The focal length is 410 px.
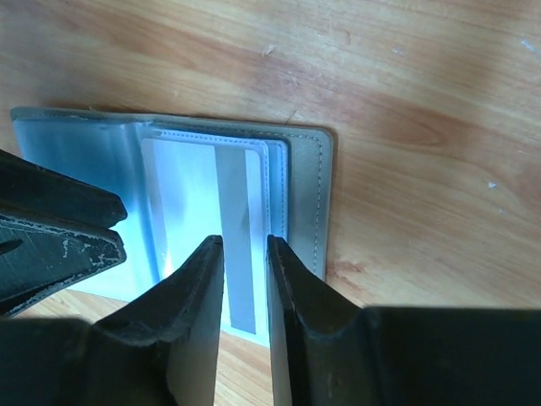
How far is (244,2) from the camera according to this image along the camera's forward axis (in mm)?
136

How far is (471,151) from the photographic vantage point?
0.128 meters

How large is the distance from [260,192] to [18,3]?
0.141m

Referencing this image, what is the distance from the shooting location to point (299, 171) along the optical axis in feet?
0.495

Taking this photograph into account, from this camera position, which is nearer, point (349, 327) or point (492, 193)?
point (349, 327)

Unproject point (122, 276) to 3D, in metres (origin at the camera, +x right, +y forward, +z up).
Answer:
(-0.076, 0.205, -0.037)

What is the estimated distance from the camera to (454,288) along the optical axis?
0.148 meters

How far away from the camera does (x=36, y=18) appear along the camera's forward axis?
175 mm

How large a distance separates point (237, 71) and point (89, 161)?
0.269 ft

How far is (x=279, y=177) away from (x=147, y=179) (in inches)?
2.38

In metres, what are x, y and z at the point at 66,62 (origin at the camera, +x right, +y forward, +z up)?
(-0.092, 0.178, 0.063)

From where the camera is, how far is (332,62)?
0.133 m

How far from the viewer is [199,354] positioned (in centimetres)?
9.1

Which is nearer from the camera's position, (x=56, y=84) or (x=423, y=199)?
(x=423, y=199)

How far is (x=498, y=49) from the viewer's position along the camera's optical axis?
114mm

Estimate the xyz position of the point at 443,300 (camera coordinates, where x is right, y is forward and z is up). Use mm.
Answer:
(62, 152, -35)

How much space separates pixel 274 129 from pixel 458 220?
6.9 centimetres

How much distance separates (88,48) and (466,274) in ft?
0.566

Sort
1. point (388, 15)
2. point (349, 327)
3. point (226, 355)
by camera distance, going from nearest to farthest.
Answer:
1. point (349, 327)
2. point (388, 15)
3. point (226, 355)

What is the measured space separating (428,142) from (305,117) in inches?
1.60

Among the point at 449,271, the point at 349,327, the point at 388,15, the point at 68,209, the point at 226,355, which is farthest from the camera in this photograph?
the point at 226,355

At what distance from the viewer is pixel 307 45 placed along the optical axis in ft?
0.439

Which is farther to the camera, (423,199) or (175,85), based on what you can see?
(175,85)
